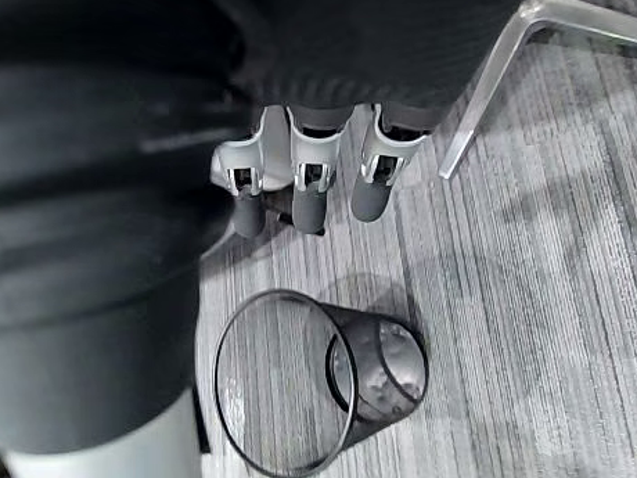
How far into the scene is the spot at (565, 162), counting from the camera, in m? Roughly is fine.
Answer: 0.57
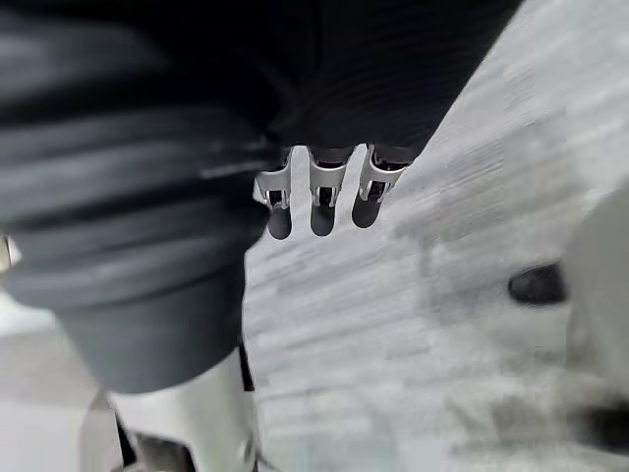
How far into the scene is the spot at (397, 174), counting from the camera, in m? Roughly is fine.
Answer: 0.13
